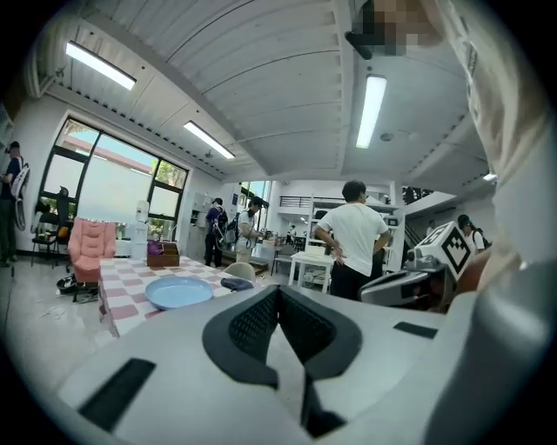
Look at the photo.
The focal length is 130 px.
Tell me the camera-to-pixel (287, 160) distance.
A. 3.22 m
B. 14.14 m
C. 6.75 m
A. 3.22 m
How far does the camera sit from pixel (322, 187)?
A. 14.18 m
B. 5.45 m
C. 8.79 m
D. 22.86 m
B. 5.45 m
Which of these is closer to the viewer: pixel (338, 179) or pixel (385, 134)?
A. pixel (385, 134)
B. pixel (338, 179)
A. pixel (385, 134)
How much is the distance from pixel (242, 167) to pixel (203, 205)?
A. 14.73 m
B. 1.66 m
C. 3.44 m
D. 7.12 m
B. 1.66 m
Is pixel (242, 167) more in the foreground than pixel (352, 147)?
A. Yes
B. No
B. No
